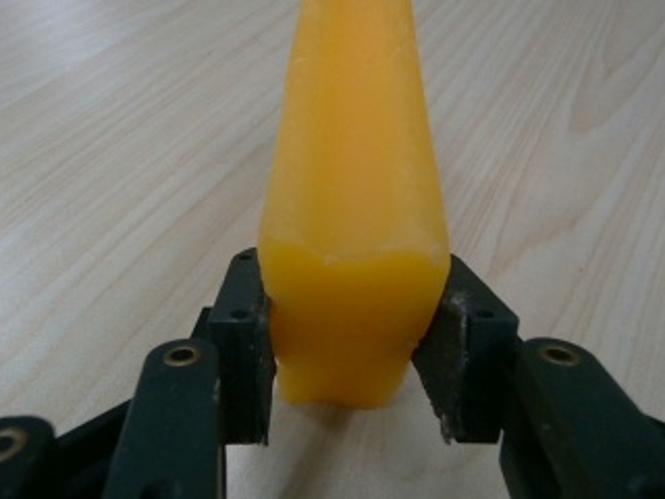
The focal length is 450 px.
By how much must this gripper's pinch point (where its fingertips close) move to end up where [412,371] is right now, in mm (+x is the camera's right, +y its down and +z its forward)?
(19, 26, 11)

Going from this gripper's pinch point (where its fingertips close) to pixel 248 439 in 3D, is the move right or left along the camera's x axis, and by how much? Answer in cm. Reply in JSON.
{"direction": "left", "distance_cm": 1.7}

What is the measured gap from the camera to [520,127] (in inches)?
7.84

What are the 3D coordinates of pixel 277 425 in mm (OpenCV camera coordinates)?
(-15, 46, 118)

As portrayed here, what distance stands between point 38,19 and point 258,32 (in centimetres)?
13.6

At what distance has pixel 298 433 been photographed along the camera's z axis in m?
0.117

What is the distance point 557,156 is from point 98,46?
9.32 inches

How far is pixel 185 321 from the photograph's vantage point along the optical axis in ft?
0.445

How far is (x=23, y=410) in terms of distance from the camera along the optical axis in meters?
0.117

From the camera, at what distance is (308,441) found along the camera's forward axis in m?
0.116

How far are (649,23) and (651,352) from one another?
0.710ft

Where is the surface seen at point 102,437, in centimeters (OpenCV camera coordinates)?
(-3.4, 2.8, 6.4)

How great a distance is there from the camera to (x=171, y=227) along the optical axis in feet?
0.522

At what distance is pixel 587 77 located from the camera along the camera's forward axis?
8.87 inches

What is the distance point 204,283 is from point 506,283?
0.097 m

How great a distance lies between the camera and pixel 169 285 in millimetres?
144

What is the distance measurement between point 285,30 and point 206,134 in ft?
0.315

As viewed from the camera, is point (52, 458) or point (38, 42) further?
point (38, 42)

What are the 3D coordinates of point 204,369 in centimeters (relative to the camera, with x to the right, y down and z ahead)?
(-1.9, 1.8, 6.6)

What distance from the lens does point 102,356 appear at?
0.420 ft

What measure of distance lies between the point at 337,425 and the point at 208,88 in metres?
0.168

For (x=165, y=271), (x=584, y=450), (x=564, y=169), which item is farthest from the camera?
(x=564, y=169)

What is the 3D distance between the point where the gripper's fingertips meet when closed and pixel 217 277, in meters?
0.052

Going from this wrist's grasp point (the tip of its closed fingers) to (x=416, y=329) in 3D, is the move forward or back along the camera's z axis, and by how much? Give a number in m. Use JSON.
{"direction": "back", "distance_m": 0.033}

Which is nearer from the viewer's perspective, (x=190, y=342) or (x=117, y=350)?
(x=190, y=342)

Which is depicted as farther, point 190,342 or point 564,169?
point 564,169

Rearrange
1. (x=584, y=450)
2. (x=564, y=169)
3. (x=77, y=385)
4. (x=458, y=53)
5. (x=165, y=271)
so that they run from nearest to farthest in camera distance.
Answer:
(x=584, y=450) → (x=77, y=385) → (x=165, y=271) → (x=564, y=169) → (x=458, y=53)
